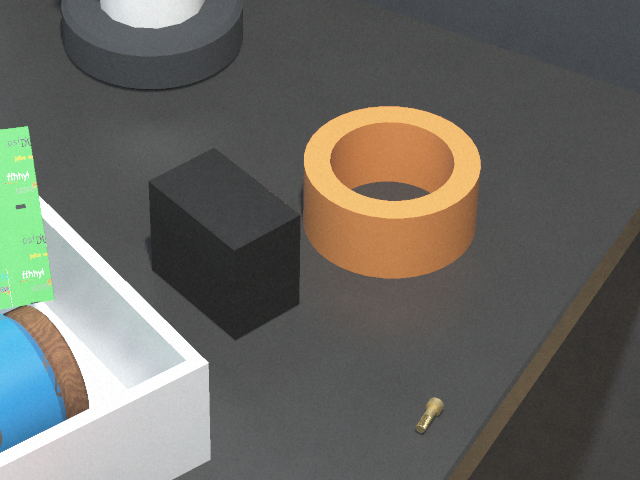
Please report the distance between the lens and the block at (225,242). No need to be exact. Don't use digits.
One hundred thirty-five centimetres

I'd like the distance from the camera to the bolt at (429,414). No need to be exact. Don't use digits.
One hundred thirty-four centimetres

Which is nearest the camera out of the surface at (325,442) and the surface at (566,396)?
The surface at (325,442)

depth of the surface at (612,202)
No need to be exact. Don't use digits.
One hundred forty-nine centimetres

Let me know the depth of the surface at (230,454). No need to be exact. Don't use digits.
One hundred thirty-two centimetres

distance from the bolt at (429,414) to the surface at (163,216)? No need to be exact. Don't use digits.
Twenty centimetres

